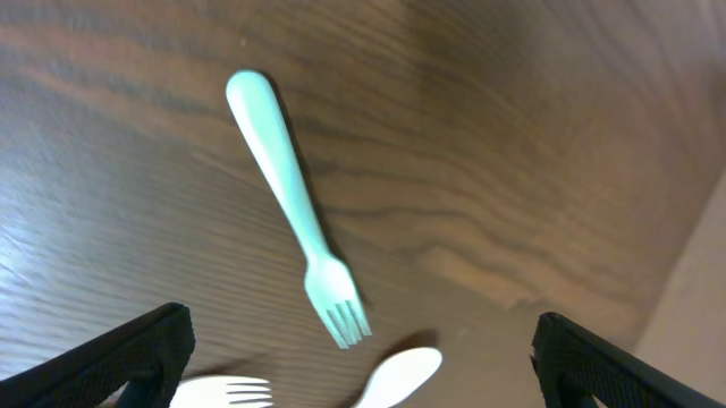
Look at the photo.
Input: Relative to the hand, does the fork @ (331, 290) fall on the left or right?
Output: Left, judging by the image.
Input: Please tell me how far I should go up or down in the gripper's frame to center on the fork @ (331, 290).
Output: In gripper coordinates, the vertical correction needed to align with the fork @ (331, 290) is 64 mm down.
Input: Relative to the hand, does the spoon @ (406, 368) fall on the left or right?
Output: Right, judging by the image.
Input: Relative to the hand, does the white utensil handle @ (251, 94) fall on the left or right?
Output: Left, judging by the image.
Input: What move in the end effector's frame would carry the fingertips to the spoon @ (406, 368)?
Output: Go 31 mm right, 134 mm down and 107 mm forward.
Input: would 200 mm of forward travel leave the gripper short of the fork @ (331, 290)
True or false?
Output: false
